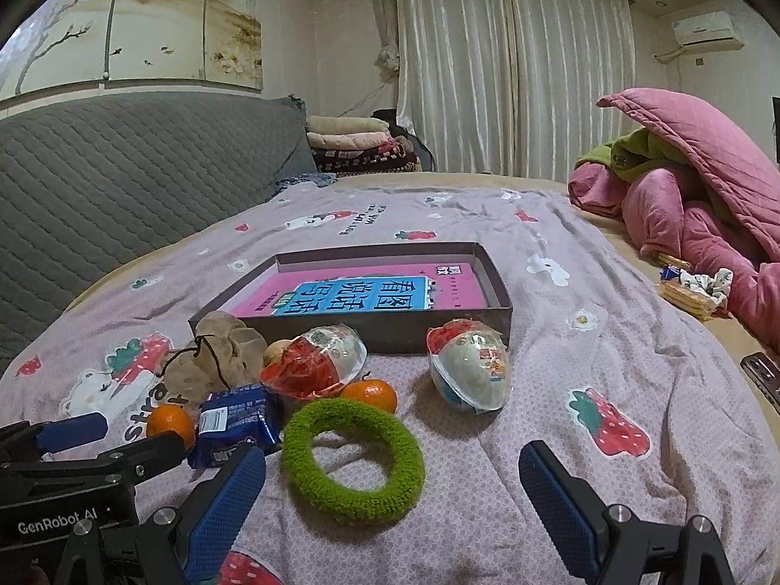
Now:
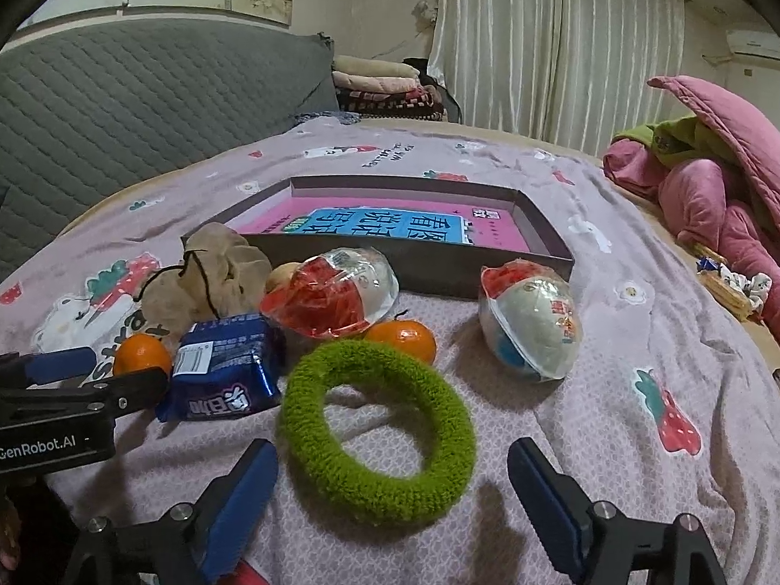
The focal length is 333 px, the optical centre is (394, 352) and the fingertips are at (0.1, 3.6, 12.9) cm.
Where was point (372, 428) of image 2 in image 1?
[350, 461]
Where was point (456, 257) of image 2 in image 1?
[414, 320]
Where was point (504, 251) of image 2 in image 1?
[450, 311]
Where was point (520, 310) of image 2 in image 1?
[454, 361]
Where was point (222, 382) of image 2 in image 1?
[237, 436]
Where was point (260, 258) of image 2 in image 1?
[256, 337]
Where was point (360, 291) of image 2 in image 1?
[334, 361]
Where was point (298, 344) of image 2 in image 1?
[293, 405]
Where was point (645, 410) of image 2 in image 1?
[576, 424]
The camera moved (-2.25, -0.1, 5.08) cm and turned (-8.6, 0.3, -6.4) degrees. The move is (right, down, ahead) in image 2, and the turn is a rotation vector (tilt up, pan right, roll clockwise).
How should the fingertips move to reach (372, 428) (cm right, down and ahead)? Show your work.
In image 1: (350, 461)
Lens distortion: too large to triangulate
Depth by eye ~ 14.2 cm
Right of the camera = (x - centre x) * depth / focal length = (372 - 394) * 14.2 / 333 = -0.9 cm
Down from the camera = (y - centre y) * depth / focal length = (428 - 352) * 14.2 / 333 = 3.2 cm
Offset = (right, down, depth) - fingertips = (-0.9, 3.2, 14.2) - (0.1, 3.6, 12.9) = (-1.0, -0.4, 1.3) cm
Would the fingertips close on that exact spot? maybe
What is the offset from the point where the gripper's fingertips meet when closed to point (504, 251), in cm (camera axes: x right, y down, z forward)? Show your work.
In image 1: (450, 311)
Lens distortion: too large to triangulate
Depth by eye ~ 19.3 cm
Right of the camera ~ 6.9 cm
Down from the camera ~ -6.3 cm
Offset = (right, down, depth) - fingertips = (6.9, -6.3, 19.3) - (0.1, 3.6, 12.9) = (6.8, -9.9, 6.4) cm
Would the fingertips close on that exact spot? no
